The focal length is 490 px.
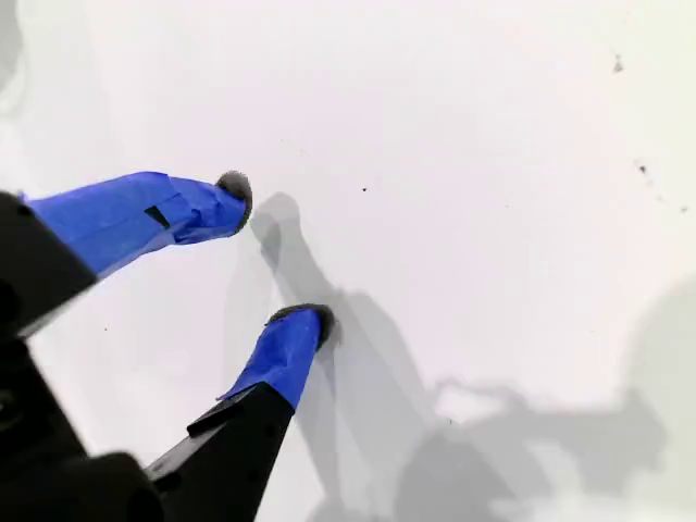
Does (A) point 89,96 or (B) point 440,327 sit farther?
(A) point 89,96

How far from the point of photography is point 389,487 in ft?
0.465

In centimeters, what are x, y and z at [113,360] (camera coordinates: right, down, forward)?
(-10.7, 4.5, 22.2)

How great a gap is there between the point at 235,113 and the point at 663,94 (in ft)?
0.397

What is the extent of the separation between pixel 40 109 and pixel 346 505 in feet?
0.756

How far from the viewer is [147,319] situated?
0.670 feet

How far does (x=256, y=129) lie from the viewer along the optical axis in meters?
0.158

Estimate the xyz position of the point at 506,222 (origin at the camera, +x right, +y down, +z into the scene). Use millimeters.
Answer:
(36, -9, 116)

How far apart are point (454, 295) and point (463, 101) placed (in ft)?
0.156

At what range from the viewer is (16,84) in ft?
0.837

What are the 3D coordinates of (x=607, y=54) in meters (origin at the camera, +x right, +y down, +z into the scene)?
(0.052, -0.042, 0.101)

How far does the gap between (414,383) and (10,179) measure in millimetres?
260

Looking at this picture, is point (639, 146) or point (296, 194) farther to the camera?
point (296, 194)

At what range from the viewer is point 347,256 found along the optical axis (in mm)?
142

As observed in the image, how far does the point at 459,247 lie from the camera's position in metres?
0.123

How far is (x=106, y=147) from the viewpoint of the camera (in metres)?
0.210

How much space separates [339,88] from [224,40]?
0.170ft

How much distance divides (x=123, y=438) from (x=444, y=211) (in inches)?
7.29

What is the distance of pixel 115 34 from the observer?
7.81 inches

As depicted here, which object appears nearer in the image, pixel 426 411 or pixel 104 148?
pixel 426 411

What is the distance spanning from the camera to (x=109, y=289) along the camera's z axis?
0.720ft

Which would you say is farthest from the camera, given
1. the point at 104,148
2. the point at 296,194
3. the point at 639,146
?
the point at 104,148

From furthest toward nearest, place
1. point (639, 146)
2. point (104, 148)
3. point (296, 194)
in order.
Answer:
point (104, 148) → point (296, 194) → point (639, 146)
